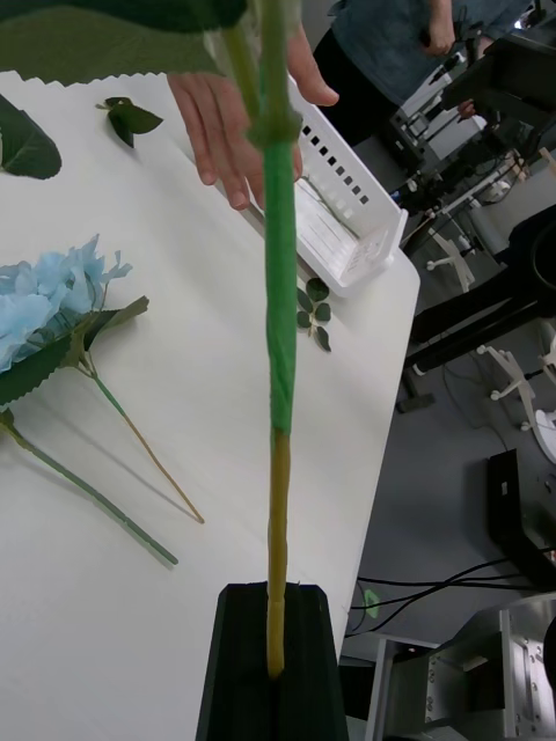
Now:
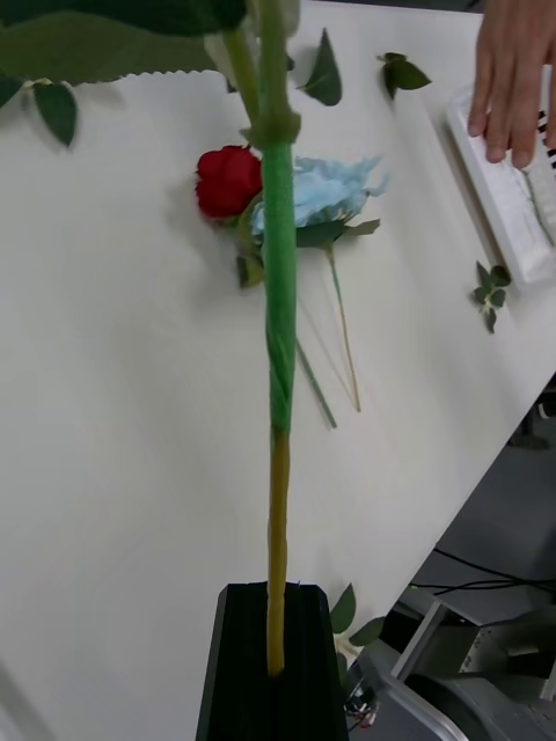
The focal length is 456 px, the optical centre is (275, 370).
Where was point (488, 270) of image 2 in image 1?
[303, 288]
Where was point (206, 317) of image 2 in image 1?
out of view
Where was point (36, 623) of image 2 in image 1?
out of view
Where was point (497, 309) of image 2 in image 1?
[326, 324]
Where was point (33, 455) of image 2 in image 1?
out of view
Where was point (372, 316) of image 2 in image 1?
[183, 401]
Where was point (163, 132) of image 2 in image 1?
out of view
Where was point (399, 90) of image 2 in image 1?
[135, 136]
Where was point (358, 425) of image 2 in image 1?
[207, 539]
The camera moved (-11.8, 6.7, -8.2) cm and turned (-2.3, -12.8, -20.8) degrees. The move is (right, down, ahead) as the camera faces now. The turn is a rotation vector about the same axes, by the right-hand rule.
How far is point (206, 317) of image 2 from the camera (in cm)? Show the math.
Match in image 1: out of view, so can't triangulate
Estimated depth ≈ 44.3 cm
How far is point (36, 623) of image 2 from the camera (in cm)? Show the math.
Match in image 1: out of view, so can't triangulate
Estimated depth ≈ 31.9 cm
